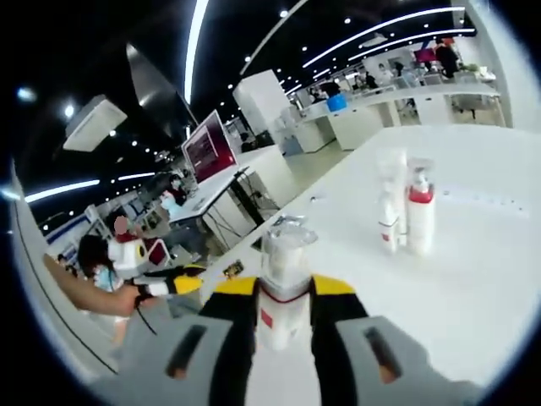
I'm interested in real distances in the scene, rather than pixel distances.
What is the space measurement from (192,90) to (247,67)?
1499mm

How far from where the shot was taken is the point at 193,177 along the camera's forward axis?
32.34 inches

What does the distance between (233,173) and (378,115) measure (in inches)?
103.35

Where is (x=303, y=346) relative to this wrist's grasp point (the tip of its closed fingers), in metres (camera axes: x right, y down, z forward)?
(0.020, 0.174, 0.075)

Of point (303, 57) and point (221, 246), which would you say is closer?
point (221, 246)

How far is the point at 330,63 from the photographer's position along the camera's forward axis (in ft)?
14.622

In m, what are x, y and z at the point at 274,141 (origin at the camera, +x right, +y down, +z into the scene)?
(-0.218, -1.496, 4.549)

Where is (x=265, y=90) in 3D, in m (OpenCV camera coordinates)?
(-0.449, -2.904, 4.133)

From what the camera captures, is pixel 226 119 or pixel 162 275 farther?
pixel 226 119

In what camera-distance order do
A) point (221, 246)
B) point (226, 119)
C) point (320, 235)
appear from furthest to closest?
point (226, 119) > point (221, 246) > point (320, 235)

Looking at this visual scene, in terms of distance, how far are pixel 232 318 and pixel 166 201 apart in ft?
2.436

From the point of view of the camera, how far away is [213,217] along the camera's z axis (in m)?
1.849

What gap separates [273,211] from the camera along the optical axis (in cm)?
232.6

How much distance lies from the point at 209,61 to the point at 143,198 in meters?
4.591

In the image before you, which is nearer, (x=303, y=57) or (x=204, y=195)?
(x=204, y=195)

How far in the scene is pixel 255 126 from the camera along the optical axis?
4.705 meters

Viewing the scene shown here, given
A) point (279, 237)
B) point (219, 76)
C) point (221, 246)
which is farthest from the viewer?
point (219, 76)

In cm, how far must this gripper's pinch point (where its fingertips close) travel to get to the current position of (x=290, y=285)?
3.3

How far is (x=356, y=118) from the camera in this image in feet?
7.954

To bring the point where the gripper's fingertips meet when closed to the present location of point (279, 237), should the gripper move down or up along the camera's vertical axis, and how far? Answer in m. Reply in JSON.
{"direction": "up", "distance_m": 0.033}

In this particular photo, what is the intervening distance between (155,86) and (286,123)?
3951mm

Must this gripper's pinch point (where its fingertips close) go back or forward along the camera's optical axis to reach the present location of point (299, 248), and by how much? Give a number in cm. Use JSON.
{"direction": "back", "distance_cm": 3.5}

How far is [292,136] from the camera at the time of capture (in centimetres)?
423.4

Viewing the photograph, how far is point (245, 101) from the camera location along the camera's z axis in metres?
4.304

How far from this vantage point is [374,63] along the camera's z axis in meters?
3.586

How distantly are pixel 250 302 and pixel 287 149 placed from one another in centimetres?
465.7

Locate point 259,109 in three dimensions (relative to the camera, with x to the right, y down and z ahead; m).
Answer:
(-0.586, -2.298, 4.183)
